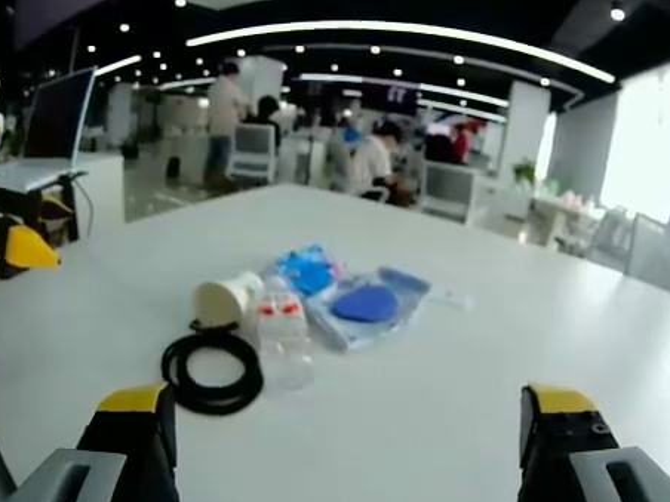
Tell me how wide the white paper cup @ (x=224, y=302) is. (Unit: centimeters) About 4.8 centimeters.
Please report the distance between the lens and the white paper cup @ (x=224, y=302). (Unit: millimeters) About 330 millimeters.
